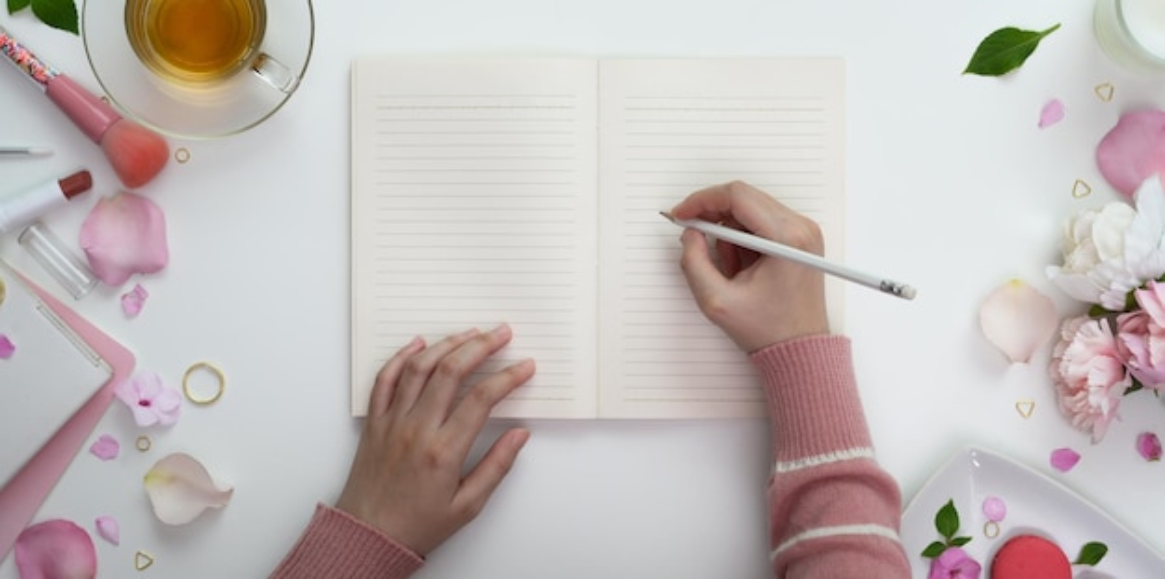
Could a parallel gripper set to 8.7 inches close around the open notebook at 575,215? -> no
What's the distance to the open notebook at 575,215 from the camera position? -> around 36.2 inches
